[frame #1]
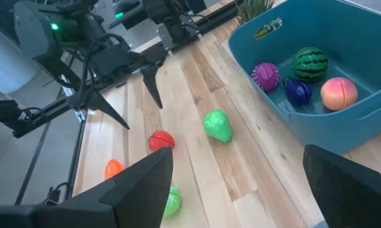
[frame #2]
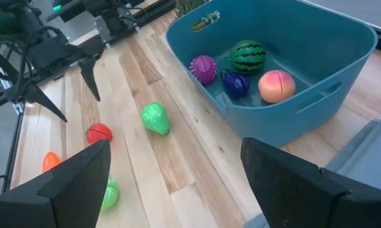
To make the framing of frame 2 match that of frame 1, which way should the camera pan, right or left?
left
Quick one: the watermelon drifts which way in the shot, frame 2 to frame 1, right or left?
right
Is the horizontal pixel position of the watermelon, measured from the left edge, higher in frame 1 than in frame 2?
yes
